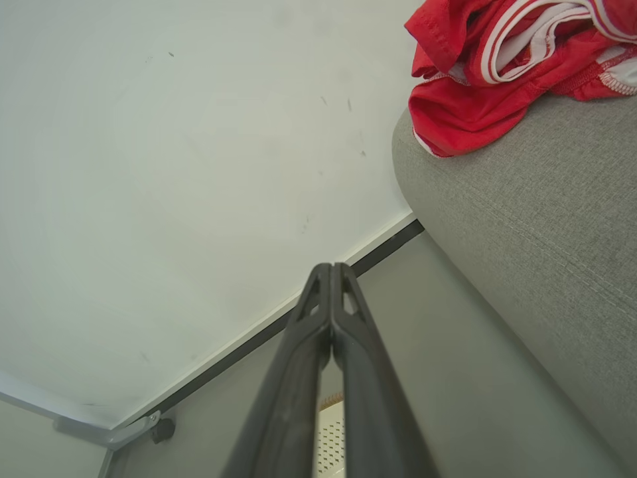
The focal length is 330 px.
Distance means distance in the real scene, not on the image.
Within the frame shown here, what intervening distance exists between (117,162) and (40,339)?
0.517m

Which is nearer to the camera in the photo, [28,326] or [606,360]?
[606,360]

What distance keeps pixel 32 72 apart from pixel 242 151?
0.331 meters

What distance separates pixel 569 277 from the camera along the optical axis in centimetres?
20.2

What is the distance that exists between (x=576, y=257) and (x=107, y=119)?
678 mm

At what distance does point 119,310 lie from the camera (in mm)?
768

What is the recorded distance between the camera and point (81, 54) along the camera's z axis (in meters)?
0.523

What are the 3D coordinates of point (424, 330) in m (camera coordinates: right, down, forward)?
(0.203, 0.177, 0.593)

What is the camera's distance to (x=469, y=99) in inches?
11.56

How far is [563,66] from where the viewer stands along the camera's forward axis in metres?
0.234

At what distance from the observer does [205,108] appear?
582mm

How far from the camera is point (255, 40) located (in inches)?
21.25

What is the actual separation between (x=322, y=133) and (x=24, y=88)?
0.479 meters

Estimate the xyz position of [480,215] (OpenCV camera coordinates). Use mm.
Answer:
(150, -22, 291)

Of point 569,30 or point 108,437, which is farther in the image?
point 108,437

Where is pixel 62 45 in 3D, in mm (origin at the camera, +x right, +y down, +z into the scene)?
(-384, -290, 513)

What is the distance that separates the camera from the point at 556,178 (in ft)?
0.735

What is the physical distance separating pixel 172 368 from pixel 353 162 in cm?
73.1

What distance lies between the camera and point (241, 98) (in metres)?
0.581

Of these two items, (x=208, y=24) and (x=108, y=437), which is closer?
(x=208, y=24)

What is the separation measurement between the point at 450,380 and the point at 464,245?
286 mm

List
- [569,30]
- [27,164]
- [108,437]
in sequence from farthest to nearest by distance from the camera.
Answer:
[108,437], [27,164], [569,30]

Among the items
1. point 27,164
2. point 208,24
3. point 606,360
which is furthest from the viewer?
point 27,164
